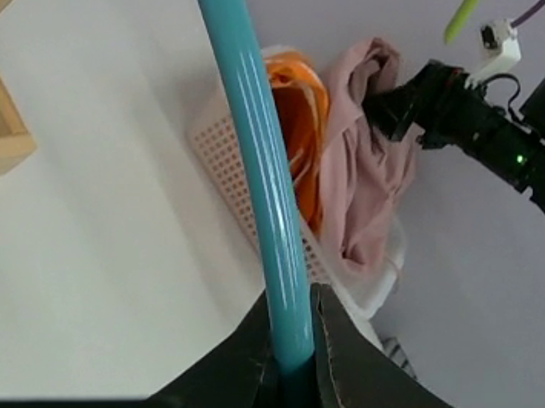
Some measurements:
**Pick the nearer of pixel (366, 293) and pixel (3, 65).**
Pixel (3, 65)

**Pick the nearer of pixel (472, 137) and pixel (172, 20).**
Pixel (472, 137)

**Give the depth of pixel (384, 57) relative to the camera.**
71.2 cm

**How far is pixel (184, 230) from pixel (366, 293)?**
24.4 cm

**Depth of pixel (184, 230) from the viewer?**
68.0 cm

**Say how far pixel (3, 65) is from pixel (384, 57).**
41.2 cm

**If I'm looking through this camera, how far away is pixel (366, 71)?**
70.9 cm

